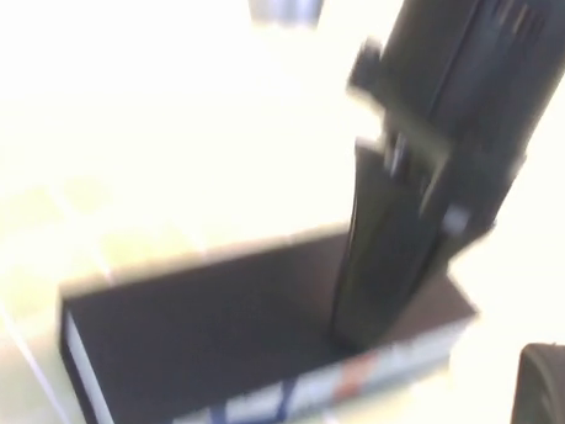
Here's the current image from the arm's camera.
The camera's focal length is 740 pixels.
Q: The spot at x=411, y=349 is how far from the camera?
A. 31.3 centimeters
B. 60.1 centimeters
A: A
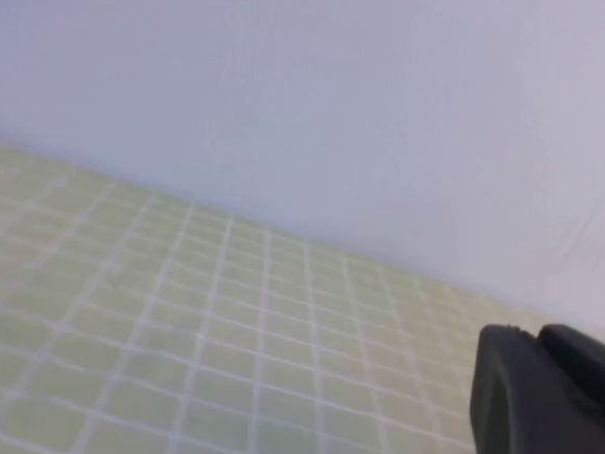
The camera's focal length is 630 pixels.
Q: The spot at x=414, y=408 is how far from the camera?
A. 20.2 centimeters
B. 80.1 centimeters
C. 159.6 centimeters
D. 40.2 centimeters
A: D
